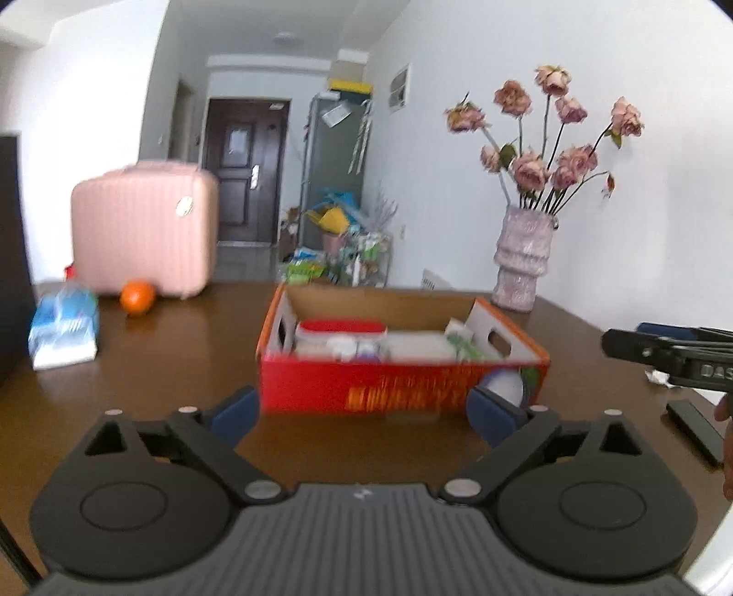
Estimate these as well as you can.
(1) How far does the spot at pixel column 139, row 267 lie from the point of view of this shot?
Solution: 529 mm.
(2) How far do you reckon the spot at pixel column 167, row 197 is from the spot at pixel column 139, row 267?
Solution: 140 mm.
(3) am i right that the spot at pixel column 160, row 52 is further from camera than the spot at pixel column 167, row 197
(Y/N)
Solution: Y.
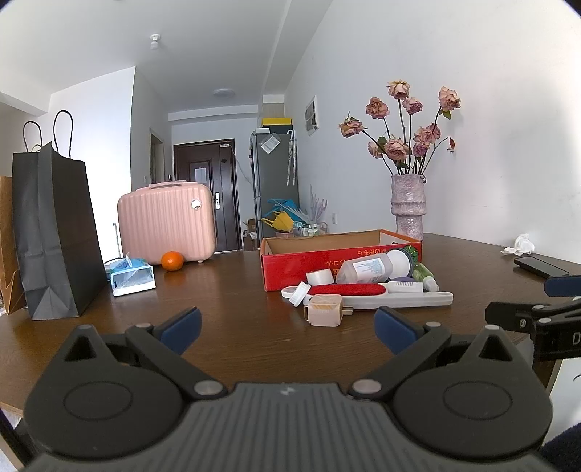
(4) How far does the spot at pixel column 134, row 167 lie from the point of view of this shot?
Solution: 2653 mm.
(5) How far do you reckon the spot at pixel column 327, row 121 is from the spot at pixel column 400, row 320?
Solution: 2362 mm.
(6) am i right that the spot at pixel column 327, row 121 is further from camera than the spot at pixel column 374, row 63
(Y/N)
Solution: Y.
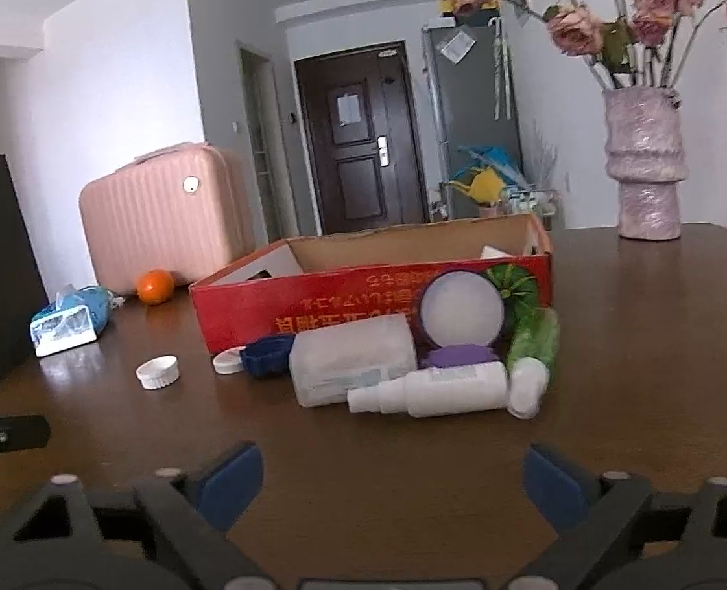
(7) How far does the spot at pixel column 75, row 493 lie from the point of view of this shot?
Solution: 74 mm.
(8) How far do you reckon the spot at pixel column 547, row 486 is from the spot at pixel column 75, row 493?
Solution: 108 mm.
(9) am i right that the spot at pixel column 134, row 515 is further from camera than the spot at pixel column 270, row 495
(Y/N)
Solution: N.
